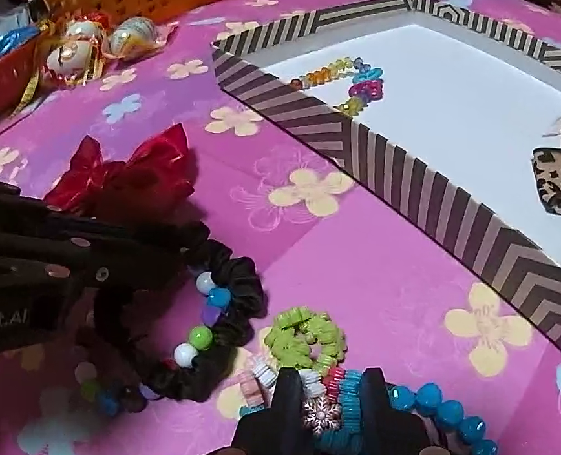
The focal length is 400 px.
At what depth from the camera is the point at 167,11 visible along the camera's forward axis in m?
0.465

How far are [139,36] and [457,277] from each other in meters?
0.361

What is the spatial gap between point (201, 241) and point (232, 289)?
0.026 m

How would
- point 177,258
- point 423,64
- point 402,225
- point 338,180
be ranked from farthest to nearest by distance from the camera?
point 423,64 > point 338,180 > point 402,225 > point 177,258

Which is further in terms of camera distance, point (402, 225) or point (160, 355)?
point (402, 225)

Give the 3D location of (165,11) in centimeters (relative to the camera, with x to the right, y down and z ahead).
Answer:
(-15.8, -29.2, 46.4)

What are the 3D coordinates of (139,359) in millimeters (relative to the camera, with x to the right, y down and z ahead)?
(-55, 49, 141)

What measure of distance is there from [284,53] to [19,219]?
0.244 m

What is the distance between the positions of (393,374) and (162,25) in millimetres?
491

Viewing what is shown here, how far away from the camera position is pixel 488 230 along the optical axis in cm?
13.4

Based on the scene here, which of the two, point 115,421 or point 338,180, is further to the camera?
point 338,180

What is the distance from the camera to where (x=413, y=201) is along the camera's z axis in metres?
0.166

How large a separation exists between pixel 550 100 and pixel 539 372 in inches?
9.14

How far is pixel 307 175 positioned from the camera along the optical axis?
210mm

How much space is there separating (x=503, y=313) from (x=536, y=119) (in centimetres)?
17.1

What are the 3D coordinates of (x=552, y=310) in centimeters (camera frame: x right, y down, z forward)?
(10.0, 2.8, 12.0)

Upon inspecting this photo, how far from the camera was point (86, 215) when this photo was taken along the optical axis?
20.5cm

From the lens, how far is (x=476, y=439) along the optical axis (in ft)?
0.327

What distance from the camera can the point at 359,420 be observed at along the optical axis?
10.6 cm

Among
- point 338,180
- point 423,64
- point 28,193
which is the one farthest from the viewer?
point 423,64

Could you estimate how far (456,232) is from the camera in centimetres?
15.1

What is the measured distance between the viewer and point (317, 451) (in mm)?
112

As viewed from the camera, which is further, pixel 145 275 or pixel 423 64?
pixel 423 64
